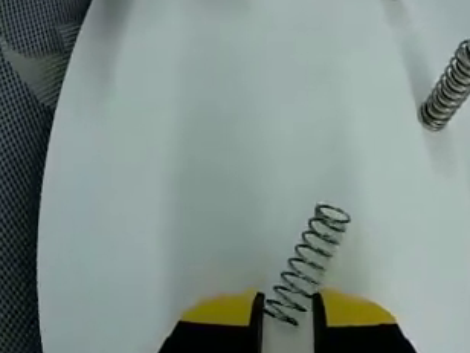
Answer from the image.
How wide should I open the fingers to get around the loose coiled steel spring in meters?
Answer: Approx. 0.017 metres
Estimate depth: the loose coiled steel spring. In meters, please.
Answer: Approx. 0.133 metres
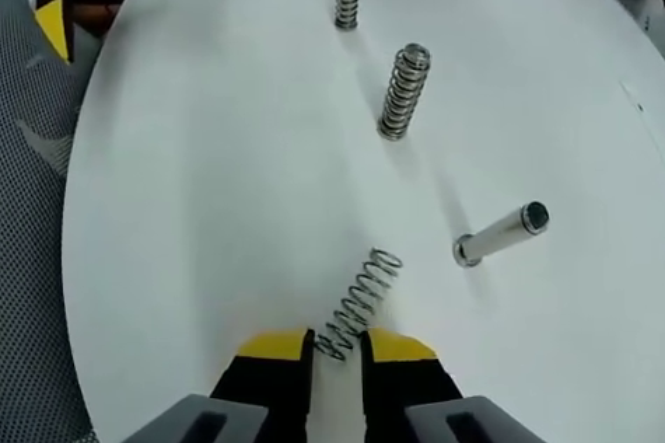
How wide should I open the fingers to get around the loose spring in meters?
Answer: Approx. 0.016 metres
Estimate depth: the loose spring. In meters, please.
Answer: Approx. 0.129 metres
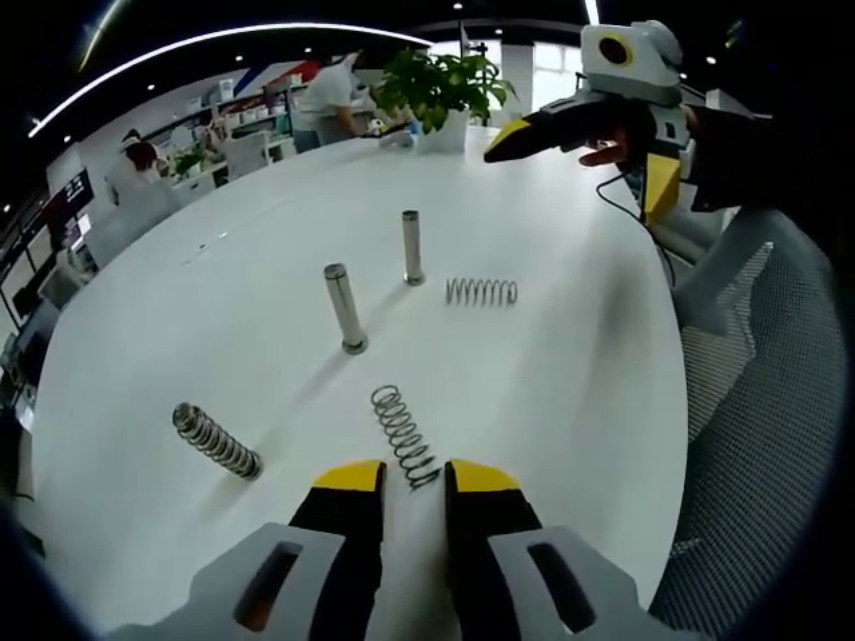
How wide should I open the fingers to get around the spring in meters?
Answer: Approx. 0.017 metres
Estimate depth: the spring. In meters, please.
Answer: Approx. 0.133 metres
